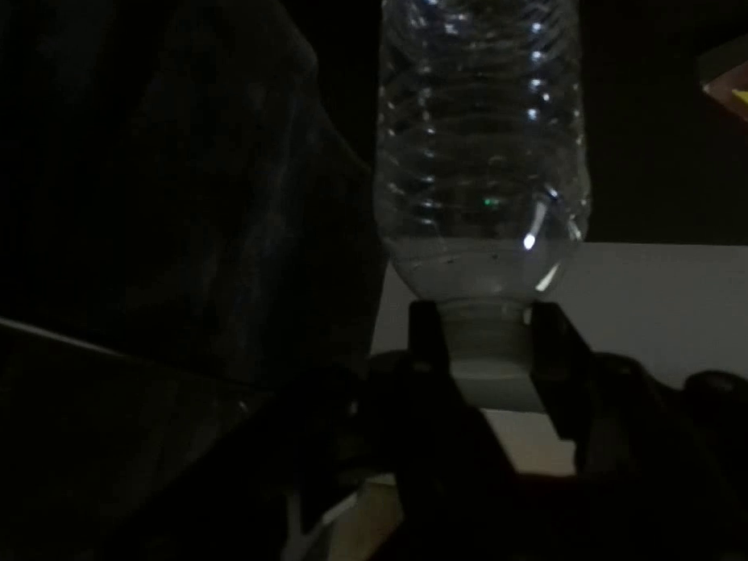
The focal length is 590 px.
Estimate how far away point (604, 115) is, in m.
0.38
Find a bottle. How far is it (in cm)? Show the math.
Location: (479, 175)
Edges: (375, 179), (588, 179)
Span in pixels = 588 − 375 = 213 px
Physical span ≈ 5.9 cm
Depth = focal length × physical span / span in pixels = 590 × 5.9 / 213 = 16.3 cm
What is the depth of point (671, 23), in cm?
29.5
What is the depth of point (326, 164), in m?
0.33
